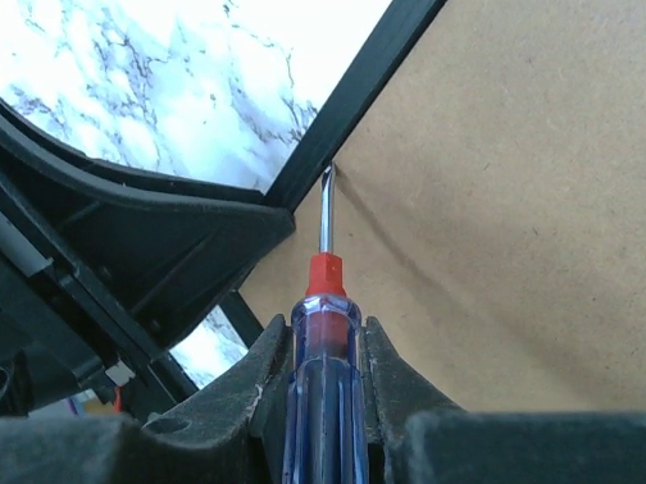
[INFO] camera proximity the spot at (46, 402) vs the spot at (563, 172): The spot at (563, 172).
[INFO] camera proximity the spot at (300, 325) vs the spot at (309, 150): The spot at (300, 325).
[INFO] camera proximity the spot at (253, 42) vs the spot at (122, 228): The spot at (122, 228).
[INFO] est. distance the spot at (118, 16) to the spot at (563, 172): 28 centimeters.
